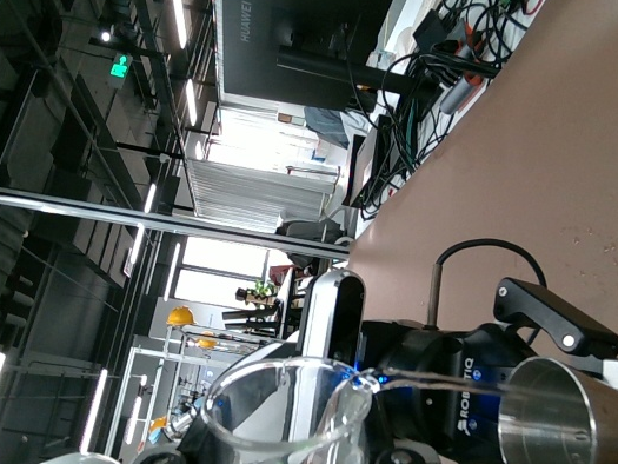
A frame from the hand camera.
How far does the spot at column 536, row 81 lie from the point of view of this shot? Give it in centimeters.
53.3
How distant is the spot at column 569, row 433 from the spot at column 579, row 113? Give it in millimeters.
376
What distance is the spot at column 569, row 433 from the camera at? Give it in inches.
6.6
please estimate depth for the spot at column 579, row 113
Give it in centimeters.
44.2
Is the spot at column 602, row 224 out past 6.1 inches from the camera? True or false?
True.
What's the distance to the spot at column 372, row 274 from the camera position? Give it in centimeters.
111.6
